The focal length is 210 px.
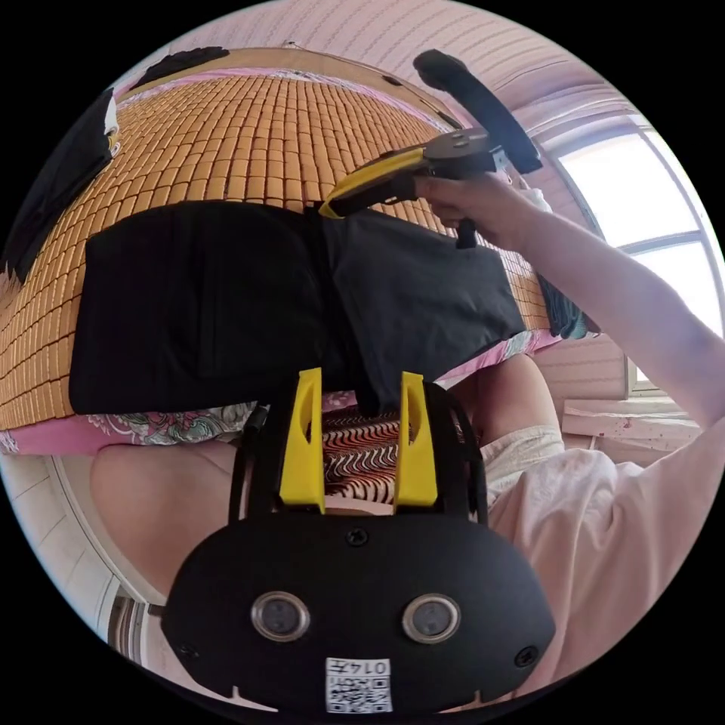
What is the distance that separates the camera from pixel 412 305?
249 millimetres

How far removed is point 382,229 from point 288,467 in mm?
281

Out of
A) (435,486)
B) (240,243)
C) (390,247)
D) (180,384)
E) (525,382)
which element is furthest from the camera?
(525,382)

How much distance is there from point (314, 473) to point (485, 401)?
44.0cm

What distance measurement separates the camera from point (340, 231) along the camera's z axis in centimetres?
20.9

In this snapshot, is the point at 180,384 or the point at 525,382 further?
the point at 525,382

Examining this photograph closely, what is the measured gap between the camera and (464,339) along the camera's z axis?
0.967 ft

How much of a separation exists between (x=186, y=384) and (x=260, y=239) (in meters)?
0.144

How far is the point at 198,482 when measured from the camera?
153mm

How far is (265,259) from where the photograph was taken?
168 mm

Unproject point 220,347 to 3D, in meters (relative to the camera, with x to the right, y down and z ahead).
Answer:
(-0.111, -0.017, 0.141)

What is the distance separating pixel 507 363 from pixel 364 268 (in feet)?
1.317

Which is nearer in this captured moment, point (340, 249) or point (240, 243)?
point (240, 243)

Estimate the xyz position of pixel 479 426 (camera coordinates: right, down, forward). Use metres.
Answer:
(0.224, 0.110, 0.371)

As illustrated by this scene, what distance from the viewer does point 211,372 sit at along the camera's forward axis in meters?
0.134

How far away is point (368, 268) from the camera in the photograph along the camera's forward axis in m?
0.223

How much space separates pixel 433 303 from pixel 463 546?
271 mm

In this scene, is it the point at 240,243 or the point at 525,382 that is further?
the point at 525,382

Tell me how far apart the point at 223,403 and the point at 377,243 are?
9.45 inches

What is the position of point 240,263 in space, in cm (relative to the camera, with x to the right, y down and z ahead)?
(-11.0, -9.4, 15.5)

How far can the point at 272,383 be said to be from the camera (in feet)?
0.541

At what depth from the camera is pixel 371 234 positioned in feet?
0.762

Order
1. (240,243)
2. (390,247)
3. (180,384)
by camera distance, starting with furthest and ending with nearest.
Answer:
(390,247) → (240,243) → (180,384)
